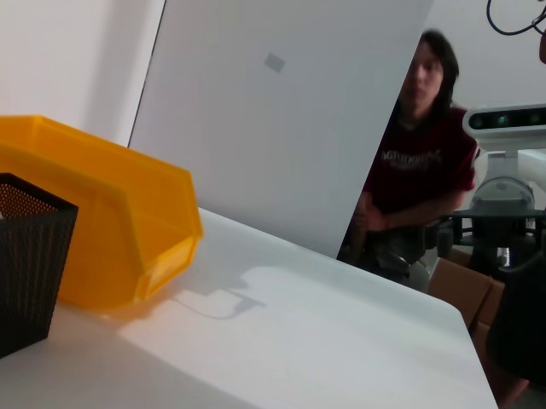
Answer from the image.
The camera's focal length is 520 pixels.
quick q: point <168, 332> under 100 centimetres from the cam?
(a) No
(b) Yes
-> (b)
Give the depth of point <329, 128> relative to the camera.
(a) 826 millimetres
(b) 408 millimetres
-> (a)
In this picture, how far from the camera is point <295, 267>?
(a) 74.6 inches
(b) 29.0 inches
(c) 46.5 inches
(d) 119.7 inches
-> (b)
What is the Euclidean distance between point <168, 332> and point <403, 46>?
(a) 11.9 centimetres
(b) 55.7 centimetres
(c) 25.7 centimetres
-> (b)
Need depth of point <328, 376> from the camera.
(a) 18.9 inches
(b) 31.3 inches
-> (a)
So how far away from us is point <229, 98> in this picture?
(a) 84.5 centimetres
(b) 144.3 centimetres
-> (a)
